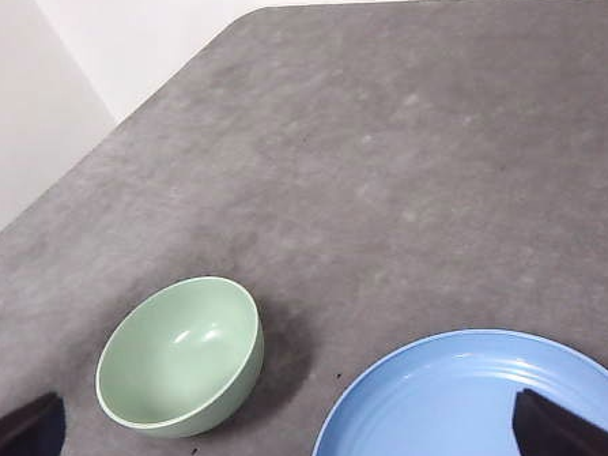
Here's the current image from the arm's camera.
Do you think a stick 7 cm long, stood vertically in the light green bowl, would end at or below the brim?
No.

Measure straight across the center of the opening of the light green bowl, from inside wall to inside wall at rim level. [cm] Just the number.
13

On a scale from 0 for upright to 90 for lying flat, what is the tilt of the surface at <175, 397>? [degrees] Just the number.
90

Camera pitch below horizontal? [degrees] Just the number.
39

